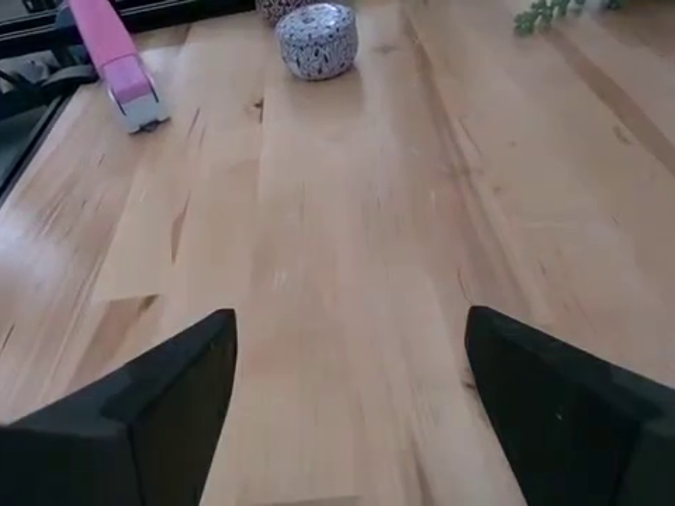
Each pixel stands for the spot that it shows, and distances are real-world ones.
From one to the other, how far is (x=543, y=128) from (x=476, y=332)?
8.55 inches

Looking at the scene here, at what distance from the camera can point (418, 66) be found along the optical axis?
351 millimetres

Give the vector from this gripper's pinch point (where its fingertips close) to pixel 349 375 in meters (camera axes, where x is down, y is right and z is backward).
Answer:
(0.031, -0.001, -0.076)

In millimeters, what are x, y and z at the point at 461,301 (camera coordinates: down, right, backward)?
(21, 54, -204)

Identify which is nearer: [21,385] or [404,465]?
[404,465]

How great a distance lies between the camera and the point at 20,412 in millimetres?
192

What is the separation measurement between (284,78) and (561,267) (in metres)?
0.261

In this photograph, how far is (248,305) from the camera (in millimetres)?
216

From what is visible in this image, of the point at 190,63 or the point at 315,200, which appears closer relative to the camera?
the point at 315,200

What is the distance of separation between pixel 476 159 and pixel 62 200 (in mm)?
266

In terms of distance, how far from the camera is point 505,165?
0.861 ft

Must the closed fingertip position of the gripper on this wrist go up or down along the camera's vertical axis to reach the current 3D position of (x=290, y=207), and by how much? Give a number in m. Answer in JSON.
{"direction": "up", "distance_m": 0.044}

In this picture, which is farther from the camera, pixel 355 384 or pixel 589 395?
pixel 355 384

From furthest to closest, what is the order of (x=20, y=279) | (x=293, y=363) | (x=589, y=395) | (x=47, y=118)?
(x=47, y=118) → (x=20, y=279) → (x=293, y=363) → (x=589, y=395)

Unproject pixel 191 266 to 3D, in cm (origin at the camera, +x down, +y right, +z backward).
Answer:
(0.7, -7.7, -23.9)

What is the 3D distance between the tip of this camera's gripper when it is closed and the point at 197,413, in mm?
44

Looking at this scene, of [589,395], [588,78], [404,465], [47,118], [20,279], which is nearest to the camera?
[589,395]

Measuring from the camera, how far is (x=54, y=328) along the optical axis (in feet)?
0.728

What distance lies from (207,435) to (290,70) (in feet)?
1.077

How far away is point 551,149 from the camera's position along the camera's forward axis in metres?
0.266

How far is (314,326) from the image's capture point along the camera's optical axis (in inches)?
8.05

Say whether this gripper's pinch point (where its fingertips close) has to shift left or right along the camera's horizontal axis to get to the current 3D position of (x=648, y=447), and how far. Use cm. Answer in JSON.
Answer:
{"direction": "right", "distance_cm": 3.4}

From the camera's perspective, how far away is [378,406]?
0.176 m

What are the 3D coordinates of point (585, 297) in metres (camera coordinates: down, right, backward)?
(0.019, 0.104, -0.197)

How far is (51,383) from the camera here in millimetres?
200

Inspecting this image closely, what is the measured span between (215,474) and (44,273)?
0.164 metres

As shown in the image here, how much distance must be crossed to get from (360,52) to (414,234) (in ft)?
0.701
